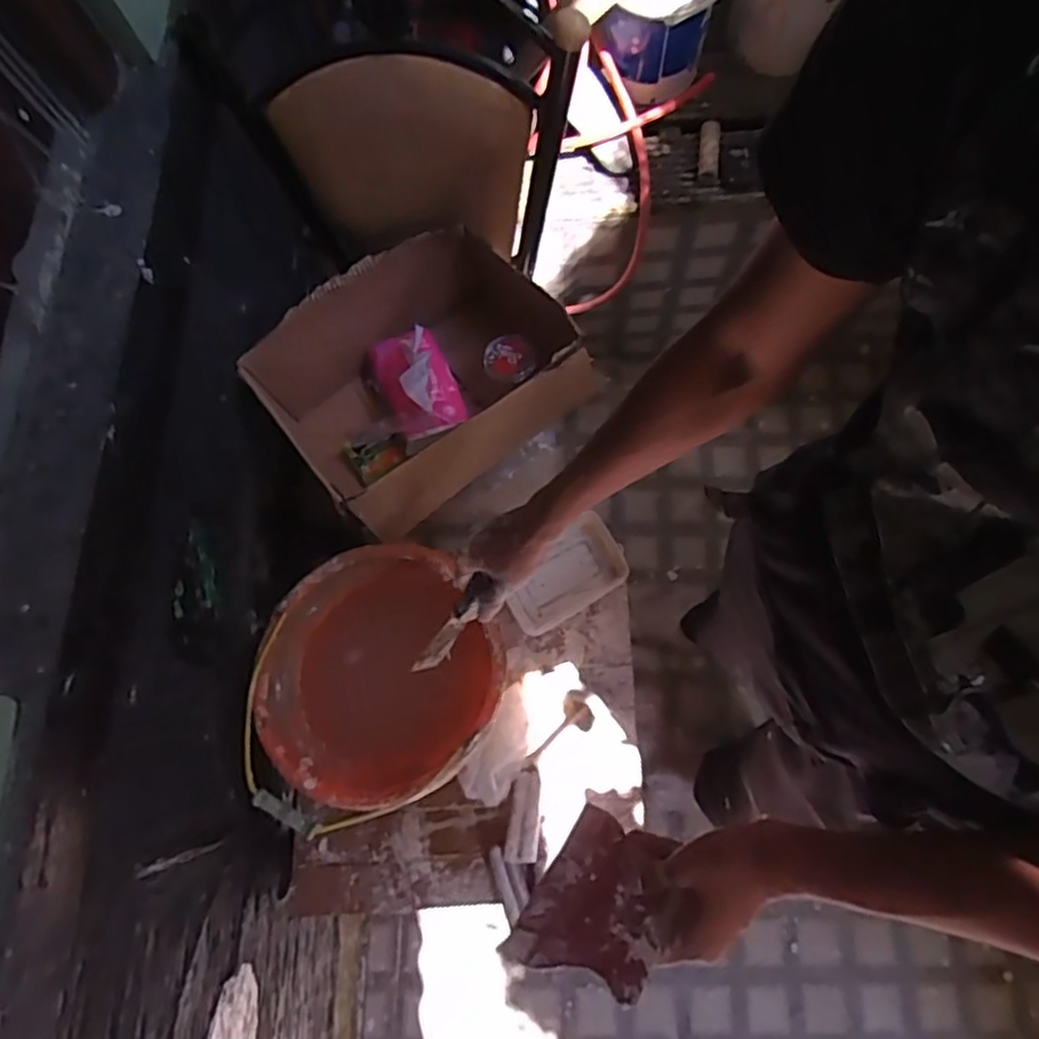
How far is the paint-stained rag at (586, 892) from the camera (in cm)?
53.3
